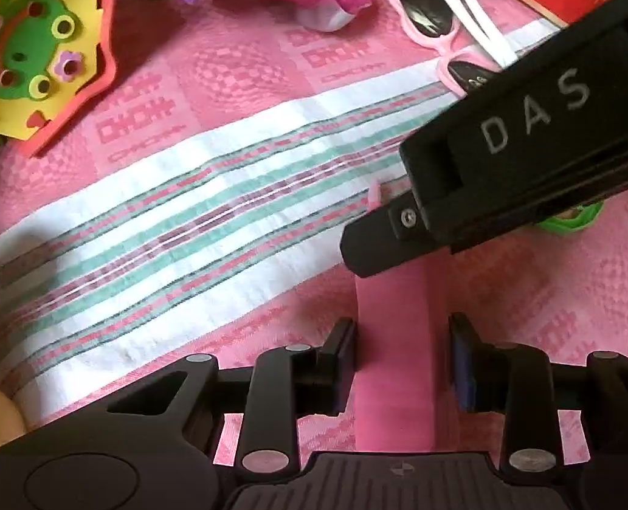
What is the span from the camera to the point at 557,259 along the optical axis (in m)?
0.20

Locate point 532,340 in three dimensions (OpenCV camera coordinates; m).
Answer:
(0.096, 0.040, 0.184)

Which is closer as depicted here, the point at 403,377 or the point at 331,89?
the point at 403,377

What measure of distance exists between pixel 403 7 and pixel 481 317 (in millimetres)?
181

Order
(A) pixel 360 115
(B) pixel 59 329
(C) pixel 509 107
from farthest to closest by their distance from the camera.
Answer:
(A) pixel 360 115, (B) pixel 59 329, (C) pixel 509 107

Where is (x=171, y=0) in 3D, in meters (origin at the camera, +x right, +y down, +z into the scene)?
(-0.092, -0.147, 0.232)

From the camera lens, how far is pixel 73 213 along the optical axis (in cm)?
17.8

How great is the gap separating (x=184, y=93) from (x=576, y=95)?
0.19m

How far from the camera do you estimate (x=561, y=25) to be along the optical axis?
26.1 centimetres

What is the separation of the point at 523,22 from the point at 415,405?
27.2cm

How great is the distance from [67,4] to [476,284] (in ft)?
0.74

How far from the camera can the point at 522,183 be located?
2.82 inches

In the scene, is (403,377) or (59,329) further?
(59,329)

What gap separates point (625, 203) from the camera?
0.22m

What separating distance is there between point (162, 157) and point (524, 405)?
17.6cm

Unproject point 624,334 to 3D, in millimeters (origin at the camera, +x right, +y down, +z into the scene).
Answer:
(153, 43, 187)

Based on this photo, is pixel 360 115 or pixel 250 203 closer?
pixel 250 203

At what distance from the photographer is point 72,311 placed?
16.5cm

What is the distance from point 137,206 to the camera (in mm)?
184

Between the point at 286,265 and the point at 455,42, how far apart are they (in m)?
0.17

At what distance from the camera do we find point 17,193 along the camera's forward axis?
176 mm

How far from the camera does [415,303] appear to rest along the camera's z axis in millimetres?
140

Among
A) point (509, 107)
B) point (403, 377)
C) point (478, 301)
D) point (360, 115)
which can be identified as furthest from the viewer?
point (360, 115)
